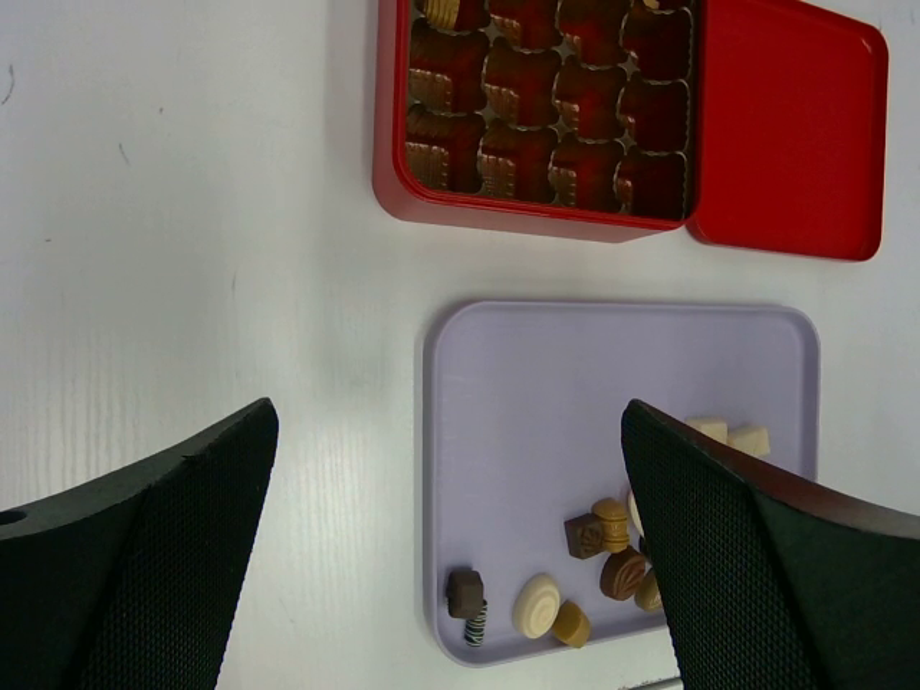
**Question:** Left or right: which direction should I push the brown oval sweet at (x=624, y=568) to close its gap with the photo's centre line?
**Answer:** Left.

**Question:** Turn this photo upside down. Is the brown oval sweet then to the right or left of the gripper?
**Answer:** Left.

